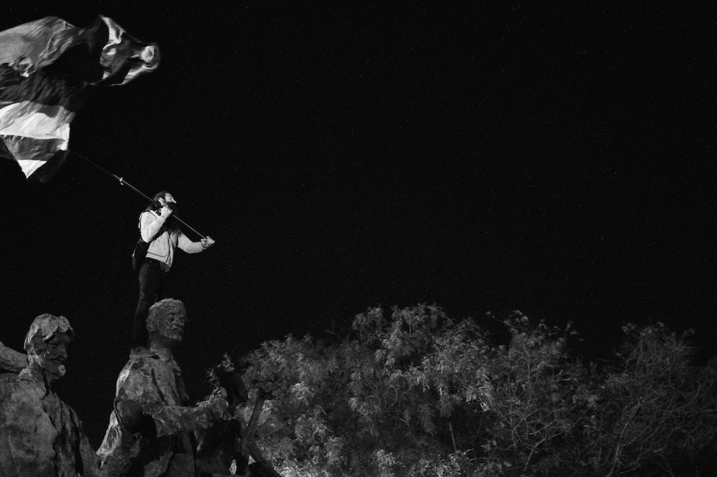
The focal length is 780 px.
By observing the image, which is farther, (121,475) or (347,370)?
(347,370)

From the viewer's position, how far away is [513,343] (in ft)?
67.9

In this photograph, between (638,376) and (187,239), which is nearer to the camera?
(187,239)

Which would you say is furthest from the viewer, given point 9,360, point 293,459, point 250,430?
point 293,459

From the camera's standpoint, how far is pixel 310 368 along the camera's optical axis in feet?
62.1

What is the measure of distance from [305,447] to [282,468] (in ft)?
3.35

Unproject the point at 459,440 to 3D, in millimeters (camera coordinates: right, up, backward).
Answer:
(2486, -4936, -19172)

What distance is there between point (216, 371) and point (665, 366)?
54.4ft

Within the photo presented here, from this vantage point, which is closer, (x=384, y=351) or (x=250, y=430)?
(x=250, y=430)

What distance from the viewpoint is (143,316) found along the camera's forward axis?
681 cm

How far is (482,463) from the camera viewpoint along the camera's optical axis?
59.2 feet

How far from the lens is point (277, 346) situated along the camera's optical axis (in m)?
20.6

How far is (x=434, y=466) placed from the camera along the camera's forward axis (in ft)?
55.3

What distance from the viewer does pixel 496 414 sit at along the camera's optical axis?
19.0m

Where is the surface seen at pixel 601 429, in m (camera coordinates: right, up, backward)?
(5.95, -4.66, -19.12)

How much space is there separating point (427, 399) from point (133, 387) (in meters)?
14.0

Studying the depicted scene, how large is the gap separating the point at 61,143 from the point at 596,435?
16555 mm

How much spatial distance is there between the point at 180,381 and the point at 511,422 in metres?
13.4

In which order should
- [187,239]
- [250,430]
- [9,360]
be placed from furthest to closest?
[187,239] → [250,430] → [9,360]

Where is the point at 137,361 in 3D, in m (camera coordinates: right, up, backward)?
(-1.66, -0.92, -5.87)

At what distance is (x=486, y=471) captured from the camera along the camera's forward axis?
55.9 ft

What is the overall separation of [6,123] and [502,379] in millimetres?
16121

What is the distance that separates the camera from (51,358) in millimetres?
5156
